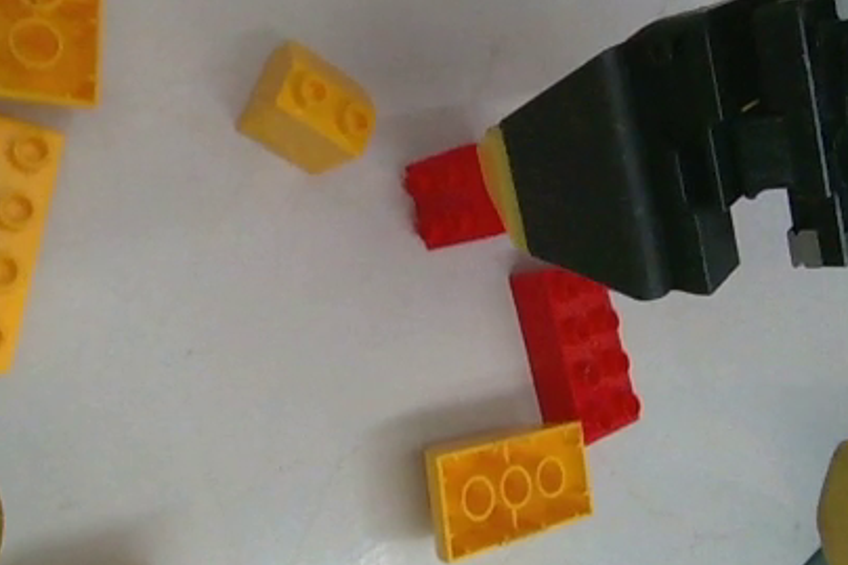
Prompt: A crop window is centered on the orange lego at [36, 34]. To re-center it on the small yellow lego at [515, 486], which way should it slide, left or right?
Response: Right

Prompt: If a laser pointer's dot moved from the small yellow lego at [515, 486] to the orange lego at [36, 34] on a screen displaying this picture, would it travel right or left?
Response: Left

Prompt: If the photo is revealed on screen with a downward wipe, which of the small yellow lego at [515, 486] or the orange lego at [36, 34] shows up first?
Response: The orange lego

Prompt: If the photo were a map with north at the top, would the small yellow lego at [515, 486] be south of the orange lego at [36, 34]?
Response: Yes

